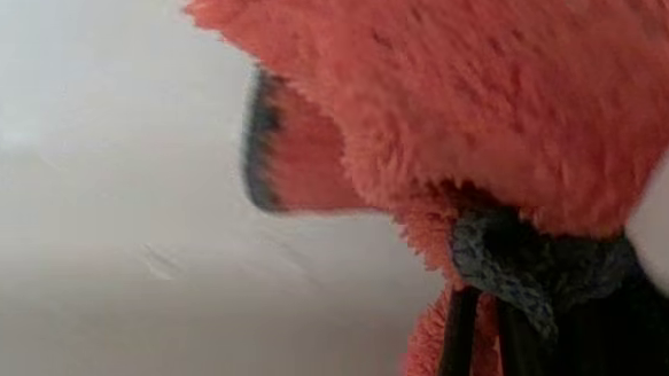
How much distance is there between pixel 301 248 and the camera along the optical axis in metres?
0.17

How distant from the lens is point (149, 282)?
17.7 cm

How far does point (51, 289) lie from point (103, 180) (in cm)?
3.5

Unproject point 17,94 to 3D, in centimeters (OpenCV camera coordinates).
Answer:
(-5.8, -1.7, 15.7)

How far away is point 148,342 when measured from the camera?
0.18 m

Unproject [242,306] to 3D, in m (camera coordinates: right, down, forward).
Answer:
(-0.020, 0.027, 0.174)

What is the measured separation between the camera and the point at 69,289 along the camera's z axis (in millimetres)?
181

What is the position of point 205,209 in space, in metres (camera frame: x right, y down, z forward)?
(-0.026, 0.005, 0.164)

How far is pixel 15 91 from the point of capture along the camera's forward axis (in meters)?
0.16

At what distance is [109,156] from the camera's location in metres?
0.16

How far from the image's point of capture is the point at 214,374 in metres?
0.17

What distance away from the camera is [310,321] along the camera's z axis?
0.17 m

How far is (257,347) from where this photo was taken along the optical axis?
172 millimetres
